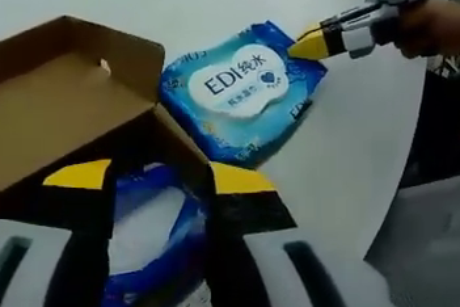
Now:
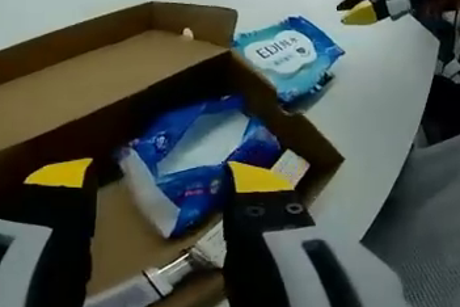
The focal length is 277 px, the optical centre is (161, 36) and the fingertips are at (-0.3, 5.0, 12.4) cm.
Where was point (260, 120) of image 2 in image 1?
[198, 199]
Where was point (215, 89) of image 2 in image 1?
[139, 153]
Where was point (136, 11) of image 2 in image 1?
[49, 28]
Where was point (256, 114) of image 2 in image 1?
[193, 190]
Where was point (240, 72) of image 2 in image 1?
[168, 139]
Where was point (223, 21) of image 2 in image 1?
[146, 61]
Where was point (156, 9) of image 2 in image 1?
[71, 27]
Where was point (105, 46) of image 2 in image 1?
[19, 75]
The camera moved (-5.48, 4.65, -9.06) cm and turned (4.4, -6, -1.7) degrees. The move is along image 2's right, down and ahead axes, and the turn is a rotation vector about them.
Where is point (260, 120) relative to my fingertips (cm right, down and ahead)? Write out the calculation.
In image 1: (198, 199)
Lens distortion: too large to triangulate
Depth by eye ≈ 24.3 cm
Right of the camera ≈ 9.4 cm
Down from the camera ≈ 7.9 cm
Offset = (right, down, depth) − fingertips = (9.4, 7.9, 24.3) − (-0.3, 5.0, 12.4) = (9.7, 2.9, 11.9) cm
Between the fingers? no
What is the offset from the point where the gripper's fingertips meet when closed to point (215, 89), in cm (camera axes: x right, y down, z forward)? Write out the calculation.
In image 1: (139, 153)
Lens distortion: small
With the camera's turn undone = (139, 153) rotated by (-4.4, 6, 1.7) degrees = (164, 178)
Parallax in y = 178 − 89 = 89 px
Pixels from centre = 178 − 36 = 142 px
Depth = (focal length × move down − pixels from centre × move ahead) ÷ parallax = (277 × 4.65 − 142 × (-9.06)) ÷ 89 = (1288.05 − (-1286.52)) ÷ 89 = 2574.57 ÷ 89 = 28.9 cm
Right of the camera ≈ 5.8 cm
Down from the camera ≈ 5.7 cm
Offset = (right, down, depth) − fingertips = (5.8, 5.7, 28.9) − (-0.3, 5.0, 12.4) = (6.1, 0.7, 16.5) cm
Between the fingers? no
